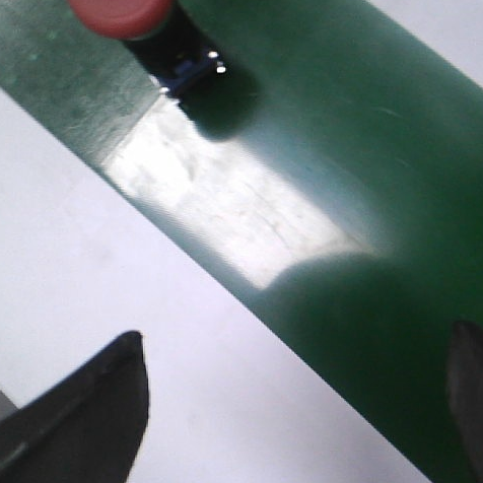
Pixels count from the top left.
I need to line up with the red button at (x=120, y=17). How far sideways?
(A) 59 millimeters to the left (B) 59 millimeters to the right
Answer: (A) 59 millimeters to the left
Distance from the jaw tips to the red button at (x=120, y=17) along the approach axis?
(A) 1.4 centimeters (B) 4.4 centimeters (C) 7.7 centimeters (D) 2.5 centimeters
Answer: (C) 7.7 centimeters
